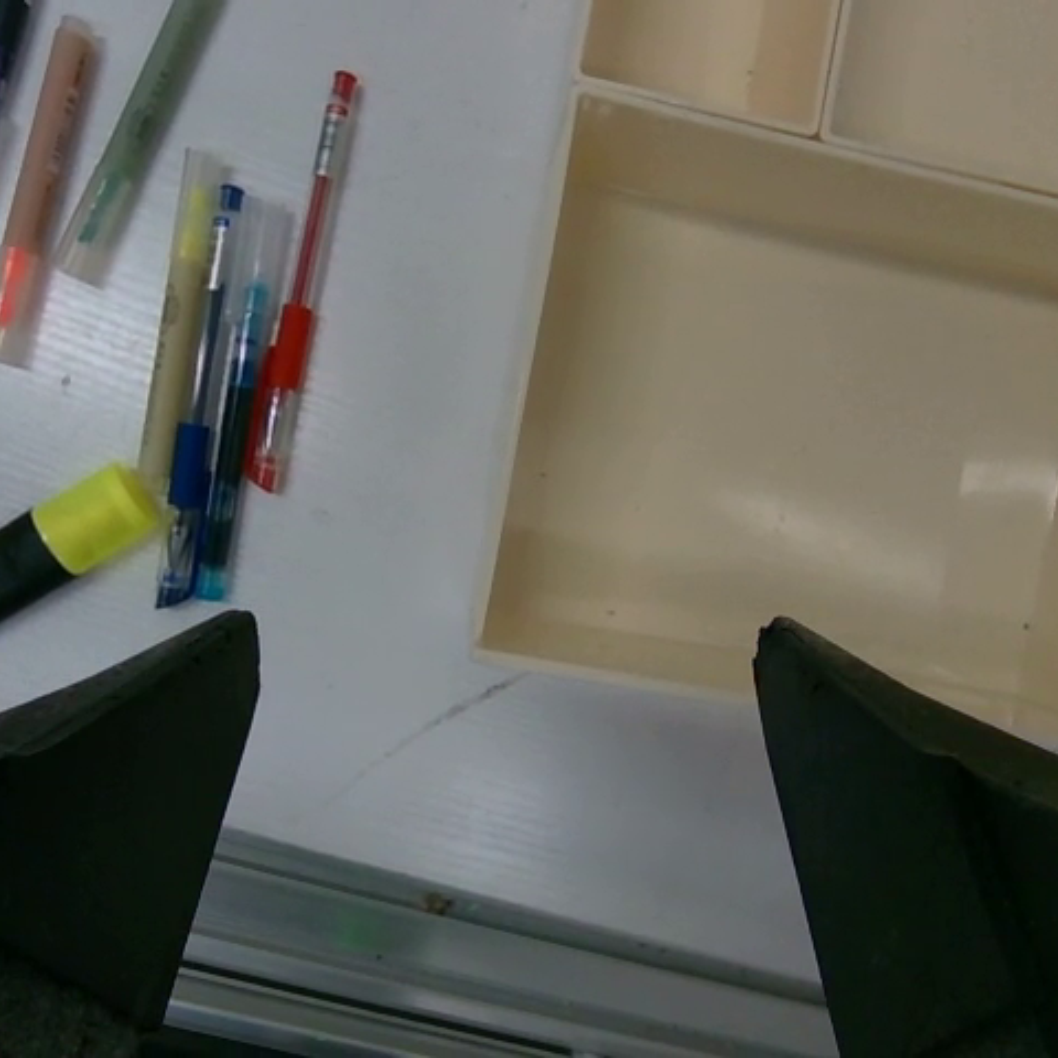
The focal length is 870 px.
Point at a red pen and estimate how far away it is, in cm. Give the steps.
Position in the image: (285, 364)
Endpoints: (262, 488), (340, 72)
Size in the image = sqrt((340 - 262)^2 + (488 - 72)^2) = 423 px
True size ≈ 14.8 cm
Depth = focal length * true size / size in the image = 870 * 14.8 / 423 = 30.4 cm
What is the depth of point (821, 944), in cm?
11.6
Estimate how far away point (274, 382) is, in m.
0.302
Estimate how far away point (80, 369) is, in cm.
30.0
